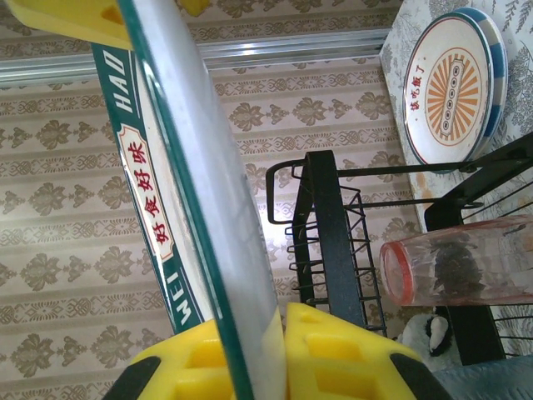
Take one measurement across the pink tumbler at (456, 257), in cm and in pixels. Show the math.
Actual size ≈ 7.1 cm
Endpoints: (455, 226), (459, 304)
Size in pixels = √((459 - 455)² + (304 - 226)²) = 78 px
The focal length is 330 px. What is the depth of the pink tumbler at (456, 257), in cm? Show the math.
Depth = focal length × actual size / size in pixels = 330 × 7.1 / 78 = 30.0 cm
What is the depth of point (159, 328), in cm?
56.9
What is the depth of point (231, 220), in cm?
5.3
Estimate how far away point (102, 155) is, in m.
0.661
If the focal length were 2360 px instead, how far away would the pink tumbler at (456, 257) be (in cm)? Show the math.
Depth = focal length × actual size / size in pixels = 2360 × 7.1 / 78 = 214.8 cm
